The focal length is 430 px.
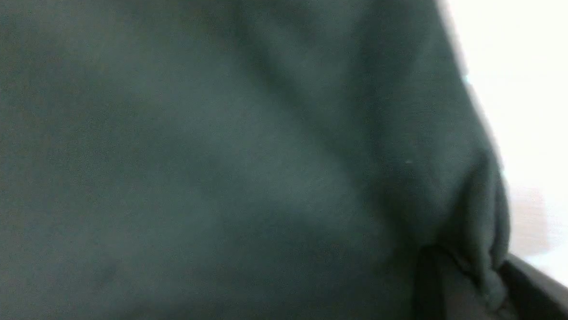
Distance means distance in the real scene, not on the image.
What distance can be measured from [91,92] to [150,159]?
0.097 feet

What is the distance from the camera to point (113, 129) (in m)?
0.154

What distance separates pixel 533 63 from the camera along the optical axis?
15.2cm

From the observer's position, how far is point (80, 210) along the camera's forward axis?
0.513 ft

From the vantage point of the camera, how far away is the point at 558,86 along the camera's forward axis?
152 millimetres

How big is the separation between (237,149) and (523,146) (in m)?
0.102

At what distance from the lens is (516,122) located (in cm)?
15.4

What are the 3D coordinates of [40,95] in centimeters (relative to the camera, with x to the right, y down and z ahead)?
(-8.3, -2.2, 15.3)

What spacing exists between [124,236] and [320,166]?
2.89 inches

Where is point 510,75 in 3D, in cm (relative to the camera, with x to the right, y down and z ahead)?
(8.0, -3.0, 15.2)

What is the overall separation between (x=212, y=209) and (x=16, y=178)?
0.225 feet

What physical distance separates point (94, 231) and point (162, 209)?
2.5 cm

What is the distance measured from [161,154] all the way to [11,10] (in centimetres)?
6.7

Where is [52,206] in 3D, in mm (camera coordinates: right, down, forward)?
(-81, 16, 156)

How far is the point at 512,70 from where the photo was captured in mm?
152

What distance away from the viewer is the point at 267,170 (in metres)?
0.146

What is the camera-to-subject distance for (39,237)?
0.512ft

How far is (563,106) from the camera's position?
152 mm
